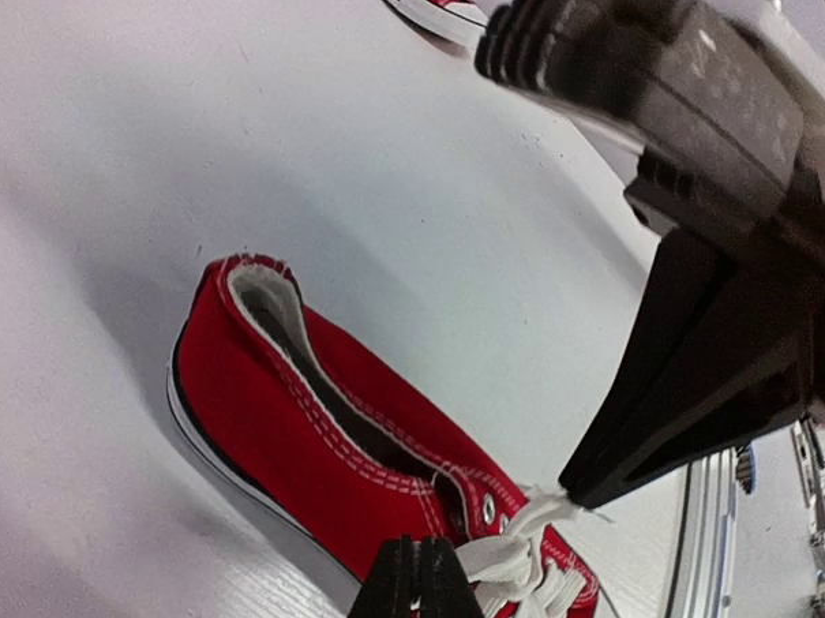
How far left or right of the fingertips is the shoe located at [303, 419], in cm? Probably 3.1 cm left.
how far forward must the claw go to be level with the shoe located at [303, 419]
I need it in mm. Around 30 mm forward.
